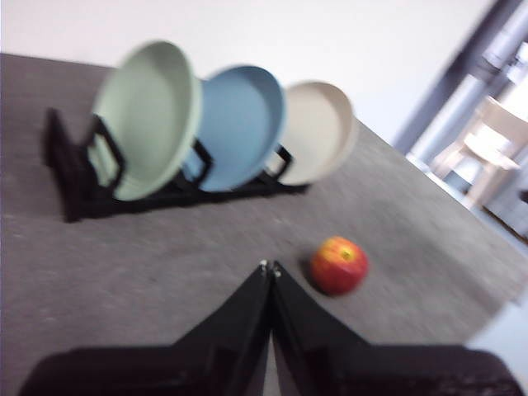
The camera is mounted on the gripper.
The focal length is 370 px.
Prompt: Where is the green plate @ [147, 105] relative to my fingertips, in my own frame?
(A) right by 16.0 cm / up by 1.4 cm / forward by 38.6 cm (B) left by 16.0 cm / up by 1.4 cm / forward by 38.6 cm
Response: B

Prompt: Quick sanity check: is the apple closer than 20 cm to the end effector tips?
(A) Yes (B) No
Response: B

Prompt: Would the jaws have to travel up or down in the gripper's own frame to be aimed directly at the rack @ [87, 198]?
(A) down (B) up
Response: A

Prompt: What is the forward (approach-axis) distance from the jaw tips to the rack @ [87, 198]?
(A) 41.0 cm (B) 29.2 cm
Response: B

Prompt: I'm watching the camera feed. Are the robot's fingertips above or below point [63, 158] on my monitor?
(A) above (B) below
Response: B

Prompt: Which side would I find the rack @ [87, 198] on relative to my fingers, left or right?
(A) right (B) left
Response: B

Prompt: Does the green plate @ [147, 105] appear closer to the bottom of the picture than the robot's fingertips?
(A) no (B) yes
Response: A

